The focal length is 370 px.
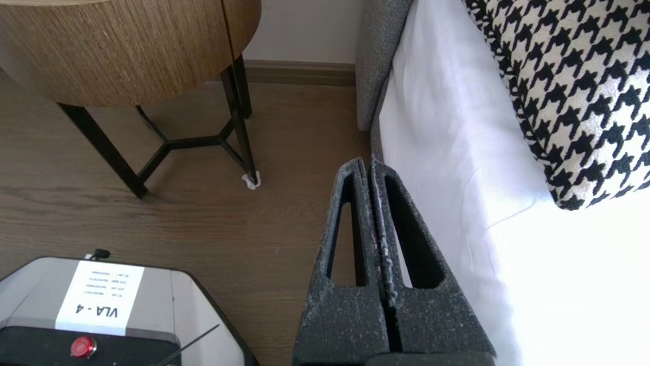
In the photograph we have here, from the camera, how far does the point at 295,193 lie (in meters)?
1.00

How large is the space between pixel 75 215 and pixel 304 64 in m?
0.78

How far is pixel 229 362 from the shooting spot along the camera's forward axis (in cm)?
55.2

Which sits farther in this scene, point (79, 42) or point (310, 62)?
point (310, 62)

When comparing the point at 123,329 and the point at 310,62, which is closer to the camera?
the point at 123,329

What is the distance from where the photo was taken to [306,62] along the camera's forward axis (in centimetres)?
117.5

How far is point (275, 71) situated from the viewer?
117.1cm

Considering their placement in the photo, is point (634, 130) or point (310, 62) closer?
point (634, 130)

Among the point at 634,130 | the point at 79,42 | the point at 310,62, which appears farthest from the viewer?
the point at 310,62

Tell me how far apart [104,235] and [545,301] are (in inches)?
38.93

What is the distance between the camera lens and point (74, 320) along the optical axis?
563mm

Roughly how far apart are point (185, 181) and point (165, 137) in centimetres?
15.5

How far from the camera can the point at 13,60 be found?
435 millimetres

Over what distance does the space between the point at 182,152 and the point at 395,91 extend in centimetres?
70.2

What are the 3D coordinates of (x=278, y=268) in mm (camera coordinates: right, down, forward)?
(-114, 209, 907)

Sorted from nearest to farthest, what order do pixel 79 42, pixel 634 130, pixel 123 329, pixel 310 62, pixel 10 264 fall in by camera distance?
pixel 634 130 < pixel 79 42 < pixel 123 329 < pixel 10 264 < pixel 310 62

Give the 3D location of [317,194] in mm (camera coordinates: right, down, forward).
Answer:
(-21, 31, 1003)

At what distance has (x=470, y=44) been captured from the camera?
38.9 cm

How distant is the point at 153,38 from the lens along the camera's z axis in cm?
43.7

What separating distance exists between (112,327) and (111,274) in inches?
3.27

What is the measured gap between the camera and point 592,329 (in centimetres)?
27.0

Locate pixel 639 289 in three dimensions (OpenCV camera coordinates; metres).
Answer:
(0.245, 0.083, 0.283)

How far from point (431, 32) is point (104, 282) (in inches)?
23.80
